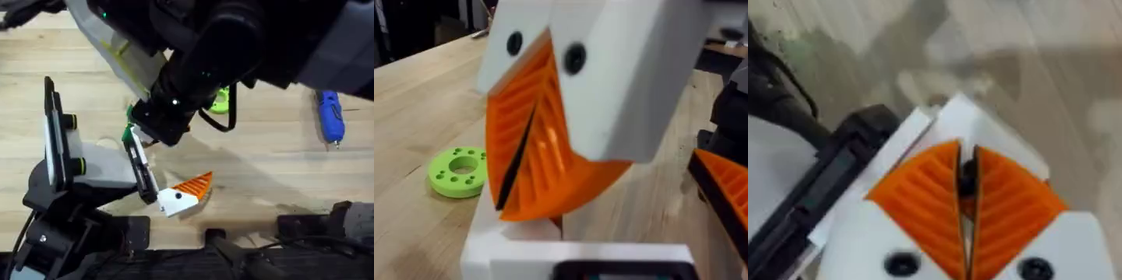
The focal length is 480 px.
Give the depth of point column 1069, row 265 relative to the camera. Somewhere near 117 millimetres.
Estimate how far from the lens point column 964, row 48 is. The depth is 378 millimetres.
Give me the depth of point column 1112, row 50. I'd say 360 millimetres.
